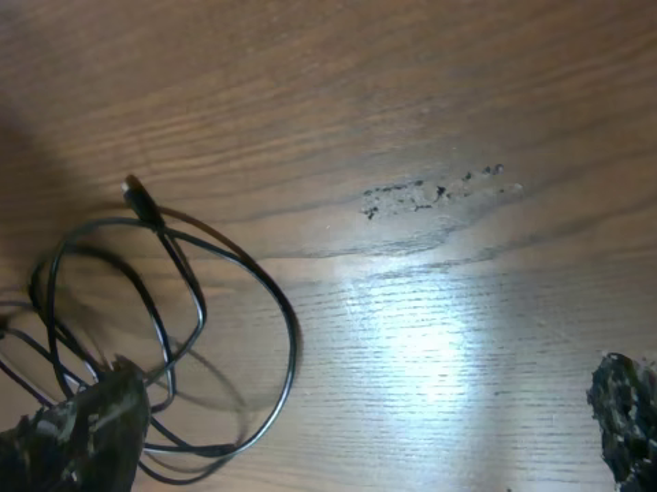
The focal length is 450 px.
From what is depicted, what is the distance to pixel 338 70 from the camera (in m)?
0.217

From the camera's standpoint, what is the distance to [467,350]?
0.831 ft

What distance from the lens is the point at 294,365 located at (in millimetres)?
300

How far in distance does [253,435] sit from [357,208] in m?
0.208

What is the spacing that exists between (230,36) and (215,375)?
0.230 meters

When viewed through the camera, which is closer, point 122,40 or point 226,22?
point 226,22

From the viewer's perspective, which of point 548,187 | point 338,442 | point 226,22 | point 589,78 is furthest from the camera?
point 338,442

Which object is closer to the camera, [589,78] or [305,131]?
[589,78]

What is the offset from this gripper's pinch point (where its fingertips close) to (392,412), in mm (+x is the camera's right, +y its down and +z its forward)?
(36, 75, 196)

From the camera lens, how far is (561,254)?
0.214m

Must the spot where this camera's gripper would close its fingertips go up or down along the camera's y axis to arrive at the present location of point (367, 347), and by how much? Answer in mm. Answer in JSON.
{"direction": "down", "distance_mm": 29}

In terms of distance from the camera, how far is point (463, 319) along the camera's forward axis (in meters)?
0.246

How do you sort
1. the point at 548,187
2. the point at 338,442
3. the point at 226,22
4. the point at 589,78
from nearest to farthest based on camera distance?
the point at 589,78, the point at 548,187, the point at 226,22, the point at 338,442

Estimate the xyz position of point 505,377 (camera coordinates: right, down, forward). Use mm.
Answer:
(103, 77, 252)

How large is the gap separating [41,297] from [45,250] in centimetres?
4.6

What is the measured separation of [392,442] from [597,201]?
0.203 m

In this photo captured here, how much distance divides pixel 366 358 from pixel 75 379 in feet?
0.867

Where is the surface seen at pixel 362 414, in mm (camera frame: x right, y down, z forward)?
(23, 114, 300)

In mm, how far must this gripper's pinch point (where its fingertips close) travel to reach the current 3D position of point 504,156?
156

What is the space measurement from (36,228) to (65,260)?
0.097 feet

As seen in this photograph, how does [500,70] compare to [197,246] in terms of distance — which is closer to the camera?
[500,70]

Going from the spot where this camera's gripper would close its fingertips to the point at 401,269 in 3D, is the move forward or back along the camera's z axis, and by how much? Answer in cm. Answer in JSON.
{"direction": "forward", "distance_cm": 15.3}

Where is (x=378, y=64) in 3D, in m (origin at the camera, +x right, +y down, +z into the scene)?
(0.024, -0.086, 0.209)

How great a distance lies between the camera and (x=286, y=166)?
0.247 m

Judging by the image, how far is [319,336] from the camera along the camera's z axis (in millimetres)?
286

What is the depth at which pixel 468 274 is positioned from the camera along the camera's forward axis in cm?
23.5

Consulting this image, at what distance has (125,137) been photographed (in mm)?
276
